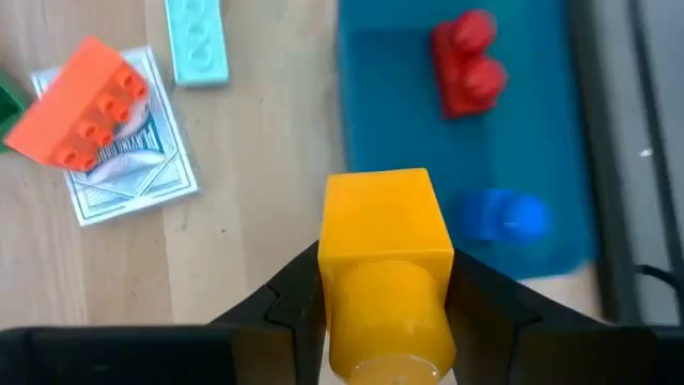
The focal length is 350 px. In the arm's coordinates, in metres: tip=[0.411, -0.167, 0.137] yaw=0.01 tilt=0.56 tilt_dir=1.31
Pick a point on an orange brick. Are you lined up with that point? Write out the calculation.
Orange brick: at (79, 102)
Spot straight below the gripper: (377, 253)
Offset right in the image ≈ -0.130 m
Offset up in the image ≈ 0.072 m
Image right, in the arm's axes = (cos(yaw), sin(yaw)) = (cos(0.01), sin(0.01)) = (1.000, 0.010)
Image up, in the arm's axes = (-sin(yaw), cos(yaw)) = (-0.010, 1.000)
Move = offset right × image right + offset up × image up = -0.130 × (1.000, 0.010) + 0.072 × (-0.010, 1.000) = (-0.131, 0.071) m
Goal = tip + move = (0.411, -0.167) + (-0.131, 0.071) = (0.280, -0.096) m
Length of the move = √((-0.131)² + 0.071²) = 0.149 m
Lined up (within 0.02 m)? 0.149 ≥ 0.02, so no
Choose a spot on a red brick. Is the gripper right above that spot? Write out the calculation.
Red brick: at (469, 74)
Spot straight below the gripper: (377, 253)
Offset right in the image ≈ 0.081 m
Offset up in the image ≈ 0.111 m
Image right, in the arm's axes = (cos(yaw), sin(yaw)) = (cos(0.01), sin(0.01)) = (1.000, 0.010)
Image up, in the arm's axes = (-sin(yaw), cos(yaw)) = (-0.010, 1.000)
Move = offset right × image right + offset up × image up = 0.081 × (1.000, 0.010) + 0.111 × (-0.010, 1.000) = (0.080, 0.112) m
Goal = tip + move = (0.411, -0.167) + (0.080, 0.112) = (0.491, -0.055) m
Length of the move = √(0.080² + 0.112²) = 0.138 m
Lined up (within 0.02 m)? 0.138 ≥ 0.02, so no
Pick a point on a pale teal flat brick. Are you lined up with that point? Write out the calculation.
Pale teal flat brick: at (198, 43)
Spot straight below the gripper: (377, 253)
Offset right in the image ≈ -0.087 m
Offset up in the image ≈ 0.129 m
Image right, in the arm's axes = (cos(yaw), sin(yaw)) = (cos(0.01), sin(0.01)) = (1.000, 0.010)
Image up, in the arm's axes = (-sin(yaw), cos(yaw)) = (-0.010, 1.000)
Move = offset right × image right + offset up × image up = -0.087 × (1.000, 0.010) + 0.129 × (-0.010, 1.000) = (-0.088, 0.128) m
Goal = tip + move = (0.411, -0.167) + (-0.088, 0.128) = (0.323, -0.039) m
Length of the move = √((-0.088)² + 0.128²) = 0.155 m
Lined up (within 0.02 m)? 0.155 ≥ 0.02, so no
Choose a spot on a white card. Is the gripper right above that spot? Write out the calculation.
White card: at (127, 175)
Spot straight below the gripper: (377, 253)
Offset right in the image ≈ -0.120 m
Offset up in the image ≈ 0.043 m
Image right, in the arm's axes = (cos(yaw), sin(yaw)) = (cos(0.01), sin(0.01)) = (1.000, 0.010)
Image up, in the arm's axes = (-sin(yaw), cos(yaw)) = (-0.010, 1.000)
Move = offset right × image right + offset up × image up = -0.120 × (1.000, 0.010) + 0.043 × (-0.010, 1.000) = (-0.120, 0.042) m
Goal = tip + move = (0.411, -0.167) + (-0.120, 0.042) = (0.291, -0.125) m
Length of the move = √((-0.120)² + 0.042²) = 0.127 m
Lined up (within 0.02 m)? 0.127 ≥ 0.02, so no
